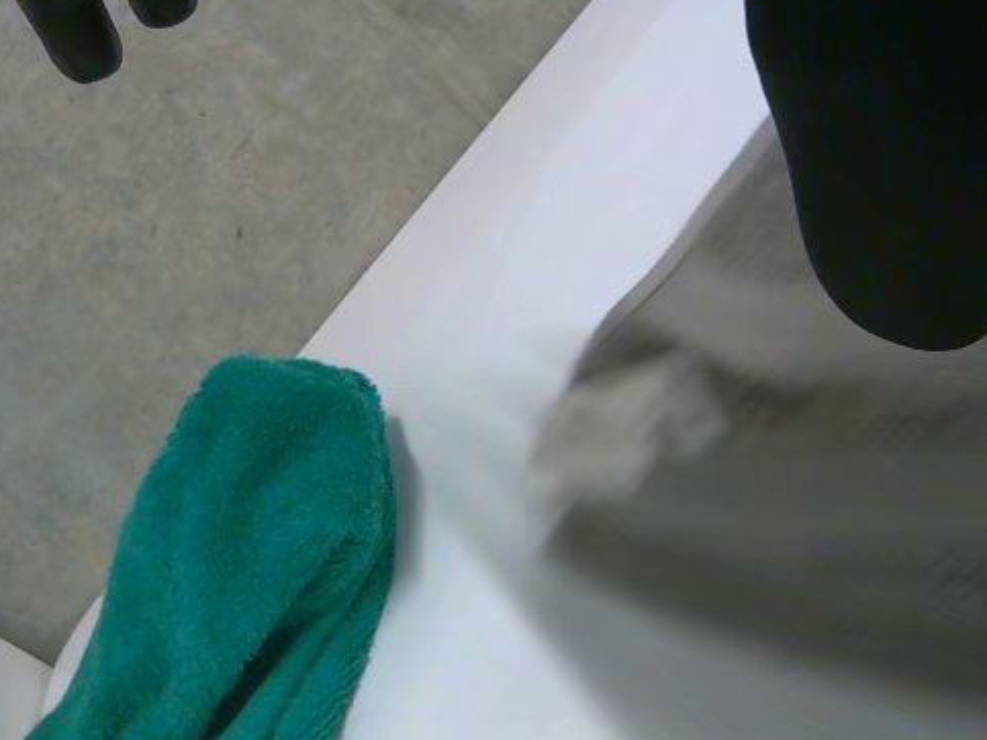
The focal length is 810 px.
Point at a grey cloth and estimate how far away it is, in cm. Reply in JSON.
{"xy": [822, 516], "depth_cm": 19.6}
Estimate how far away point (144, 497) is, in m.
0.31
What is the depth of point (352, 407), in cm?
32.3
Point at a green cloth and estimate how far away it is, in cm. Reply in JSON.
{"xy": [252, 559], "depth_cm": 27.8}
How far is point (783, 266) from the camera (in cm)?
26.0
